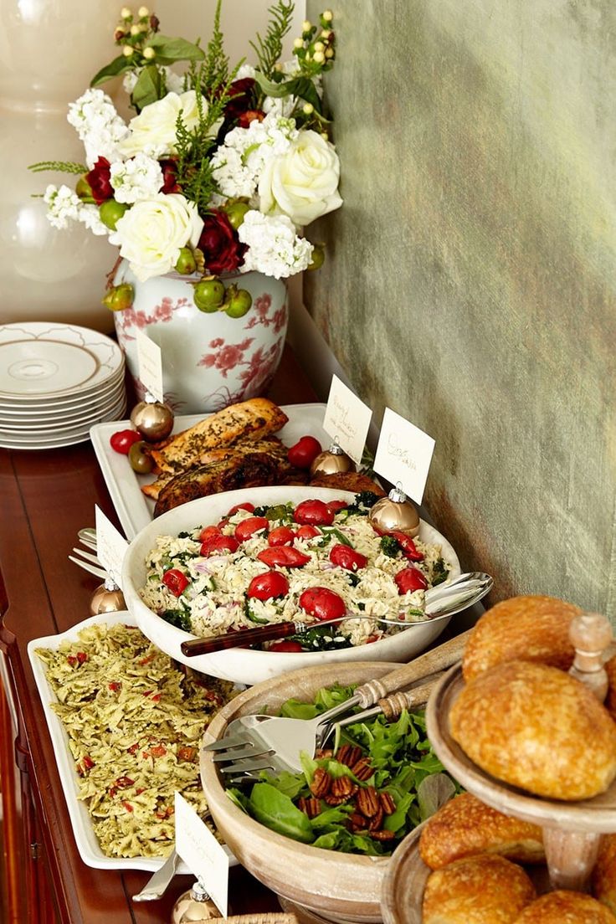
[INFO] pixel <302, 382> minus the white place card seen at <202, 853> depth: 1.0 m
[INFO] distant one of the white rectangular platter seen at <69, 764>, the pink floral vase seen at <204, 338>: the pink floral vase
[INFO] straight-line distance the white rectangular platter seen at <69, 764> to the marble serving bowl seen at <241, 656>: 0.2 m
[INFO] distance from camera to the marble serving bowl seen at <241, 656>: 1.7 m
[INFO] the orzo salad seen at <292, 575> depth value: 1.8 m
